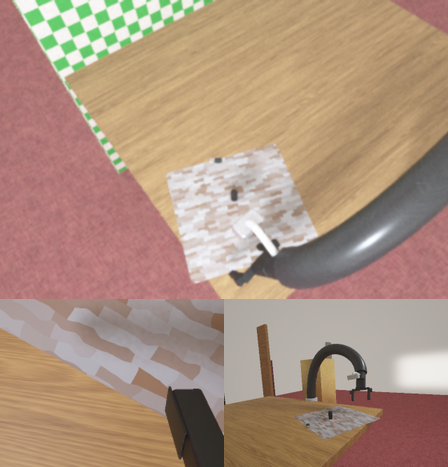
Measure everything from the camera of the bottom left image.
> Is pixel (12, 459) more than 40 cm from where the picture was taken?
No.
> What is the depth value of pixel (132, 326)?
The camera depth at pixel (132, 326) is 17.0 cm.
> What is the true 3D distance from pixel (23, 345) to pixel (106, 422)?
The vector from pixel (23, 345) to pixel (106, 422) has a length of 7.5 cm.
> Estimate how far from the lens pixel (16, 351) is.
The distance from the camera to pixel (16, 351) is 17.9 cm.
> distance pixel (20, 306) and pixel (12, 459)
Straight-line distance, pixel (20, 306) to pixel (12, 459): 10.4 cm.
> distance camera pixel (20, 306)
The camera depth at pixel (20, 306) is 17.4 cm.
